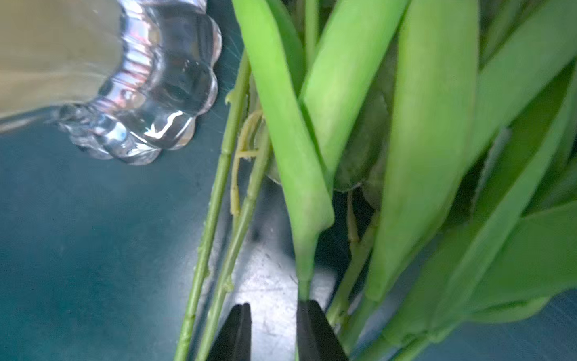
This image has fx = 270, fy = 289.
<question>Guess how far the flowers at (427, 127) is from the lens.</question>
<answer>7.1 centimetres</answer>
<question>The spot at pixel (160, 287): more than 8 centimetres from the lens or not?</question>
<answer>yes</answer>
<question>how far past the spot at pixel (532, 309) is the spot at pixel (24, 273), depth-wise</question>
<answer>5.0 centimetres</answer>
